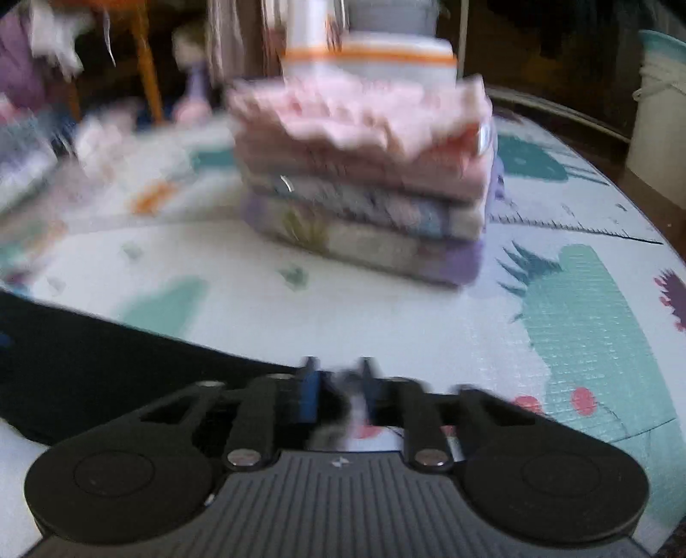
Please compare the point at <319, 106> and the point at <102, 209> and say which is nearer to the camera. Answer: point at <319, 106>
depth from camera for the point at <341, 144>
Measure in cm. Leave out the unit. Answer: 17.8
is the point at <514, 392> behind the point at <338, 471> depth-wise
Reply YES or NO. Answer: YES
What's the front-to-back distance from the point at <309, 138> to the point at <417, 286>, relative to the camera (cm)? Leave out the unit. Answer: 4.8
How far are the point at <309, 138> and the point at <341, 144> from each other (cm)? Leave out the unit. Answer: 2.9
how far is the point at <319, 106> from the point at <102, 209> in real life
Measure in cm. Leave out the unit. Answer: 41.1
